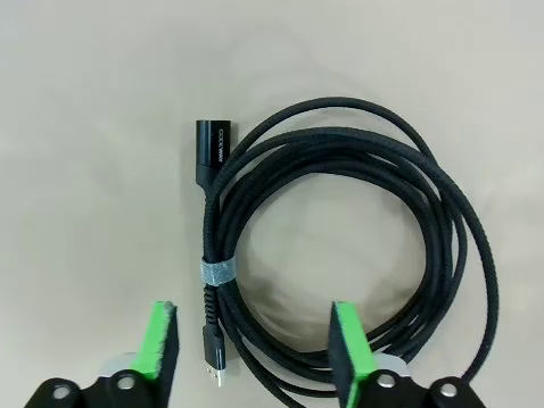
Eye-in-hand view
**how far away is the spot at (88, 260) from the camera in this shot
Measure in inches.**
It's 8 in away.

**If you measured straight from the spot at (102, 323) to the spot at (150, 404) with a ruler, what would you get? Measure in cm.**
That's roughly 15 cm.

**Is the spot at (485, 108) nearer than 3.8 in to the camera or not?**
nope

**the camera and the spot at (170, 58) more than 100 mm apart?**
yep

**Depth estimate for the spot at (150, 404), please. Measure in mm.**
The camera is 88 mm from the spot at (150, 404).

